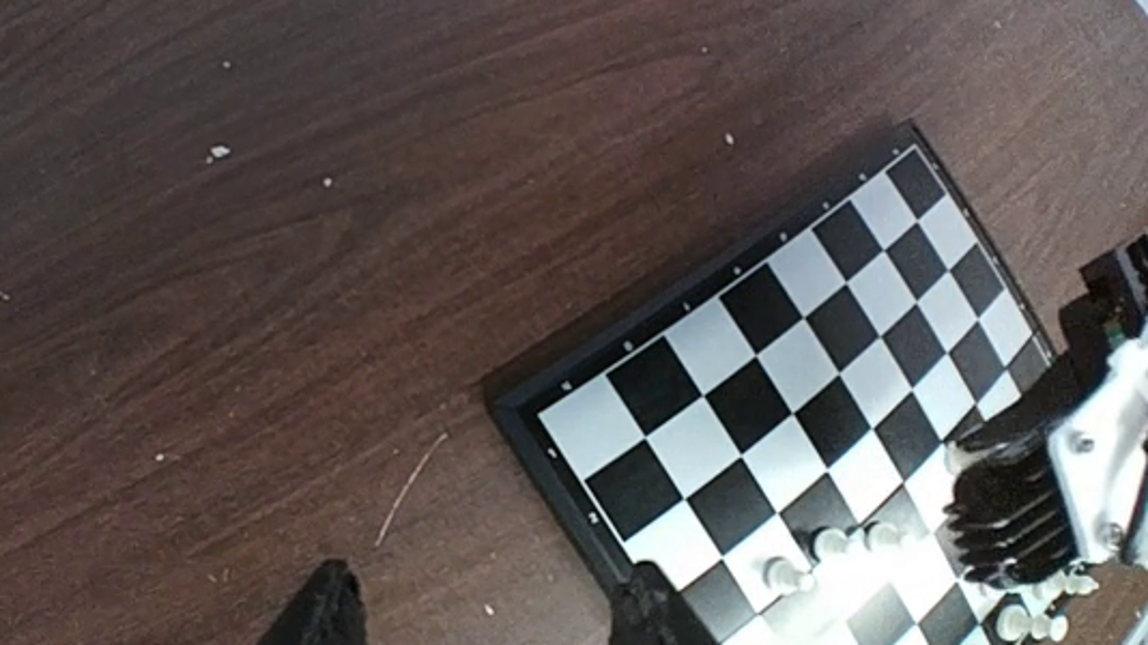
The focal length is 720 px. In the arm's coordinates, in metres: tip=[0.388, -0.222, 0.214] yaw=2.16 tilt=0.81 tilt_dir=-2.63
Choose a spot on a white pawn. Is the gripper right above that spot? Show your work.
White pawn: at (785, 577)
Where the gripper would land: (445, 532)
Gap right in the picture ≈ 0.146 m
Gap up in the picture ≈ -0.027 m
Picture right, in the arm's axes = (cos(yaw), sin(yaw)) = (cos(2.16), sin(2.16)) = (-0.556, 0.831)
Picture up, in the arm's axes = (-sin(yaw), cos(yaw)) = (-0.831, -0.556)
Move = gap right · picture right + gap up · picture up = 0.146 · (-0.556, 0.831) + (-0.027) · (-0.831, -0.556) = (-0.059, 0.136) m
Goal = tip + move = (0.388, -0.222) + (-0.059, 0.136) = (0.329, -0.086) m
Length of the move = √((-0.059)² + 0.136²) = 0.148 m
Lined up (within 0.02 m)? 0.148 ≥ 0.02, so no
